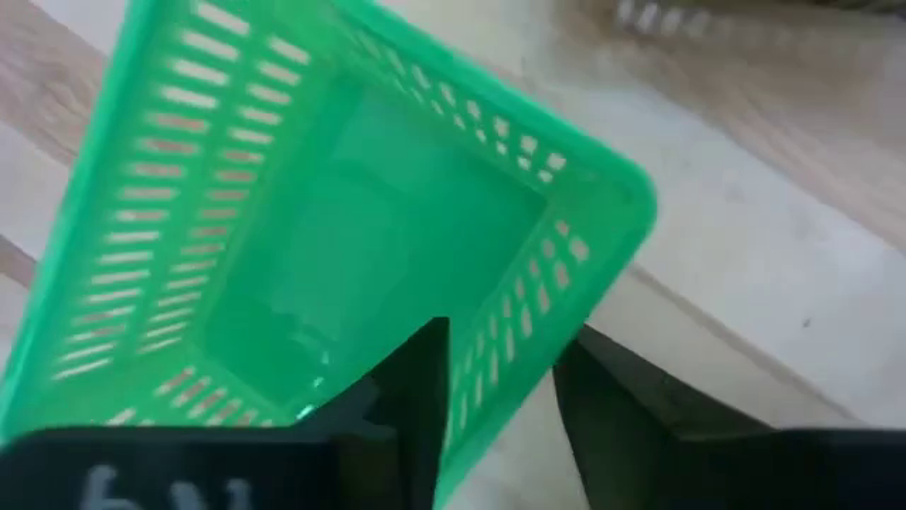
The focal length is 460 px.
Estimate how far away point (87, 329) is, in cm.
12.1
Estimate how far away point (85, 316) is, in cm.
11.8
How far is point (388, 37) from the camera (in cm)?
8.6
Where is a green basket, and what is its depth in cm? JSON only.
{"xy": [329, 193], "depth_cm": 14.8}
